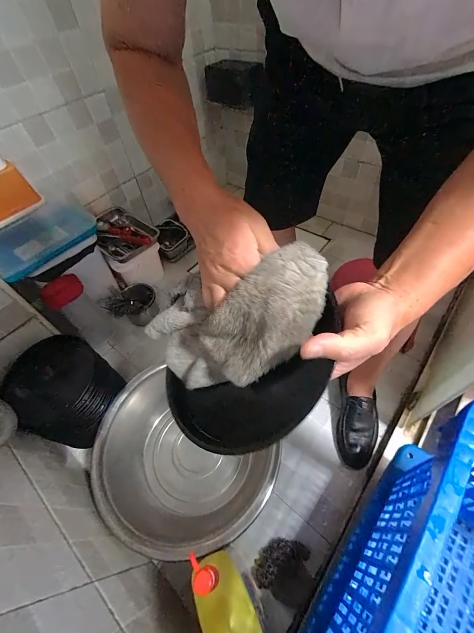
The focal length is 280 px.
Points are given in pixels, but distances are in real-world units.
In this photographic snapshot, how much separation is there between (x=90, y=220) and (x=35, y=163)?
224 millimetres

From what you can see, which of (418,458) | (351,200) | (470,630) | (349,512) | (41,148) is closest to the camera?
(470,630)

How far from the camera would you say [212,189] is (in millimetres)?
329

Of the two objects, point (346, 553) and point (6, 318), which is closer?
point (346, 553)

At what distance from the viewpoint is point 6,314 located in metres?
0.72

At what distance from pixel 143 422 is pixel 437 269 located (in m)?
0.80

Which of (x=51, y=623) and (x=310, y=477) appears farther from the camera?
(x=310, y=477)

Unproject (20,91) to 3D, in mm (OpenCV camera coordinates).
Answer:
(-609, -631, 780)

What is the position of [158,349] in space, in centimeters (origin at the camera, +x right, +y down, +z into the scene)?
(-30.7, 12.8, 108.1)

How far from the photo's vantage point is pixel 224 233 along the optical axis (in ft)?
0.97

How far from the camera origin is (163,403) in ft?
2.82

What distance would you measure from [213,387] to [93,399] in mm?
770

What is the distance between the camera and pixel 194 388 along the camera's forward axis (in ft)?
1.12

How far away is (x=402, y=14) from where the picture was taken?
0.19m

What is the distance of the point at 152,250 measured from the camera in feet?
3.70

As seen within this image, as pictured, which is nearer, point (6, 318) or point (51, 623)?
point (51, 623)

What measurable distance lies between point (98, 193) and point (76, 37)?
1.424 ft

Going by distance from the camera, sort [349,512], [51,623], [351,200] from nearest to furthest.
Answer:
[51,623] → [349,512] → [351,200]

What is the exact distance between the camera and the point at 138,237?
1001mm

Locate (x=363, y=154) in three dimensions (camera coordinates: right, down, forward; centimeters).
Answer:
(51.5, -65.8, 113.2)

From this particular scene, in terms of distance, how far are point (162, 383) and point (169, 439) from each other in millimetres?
164

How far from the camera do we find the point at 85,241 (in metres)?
0.89

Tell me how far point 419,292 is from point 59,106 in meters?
1.13
